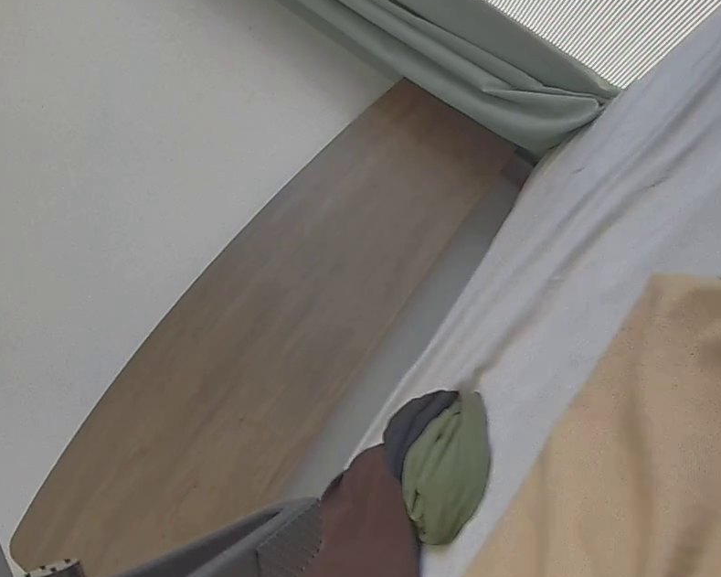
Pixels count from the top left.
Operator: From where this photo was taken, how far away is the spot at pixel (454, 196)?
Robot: Close to 47 inches.
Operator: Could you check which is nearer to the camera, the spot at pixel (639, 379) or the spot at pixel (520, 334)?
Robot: I'd say the spot at pixel (639, 379).
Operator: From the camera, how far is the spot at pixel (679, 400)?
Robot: The spot at pixel (679, 400) sits about 6 inches away.
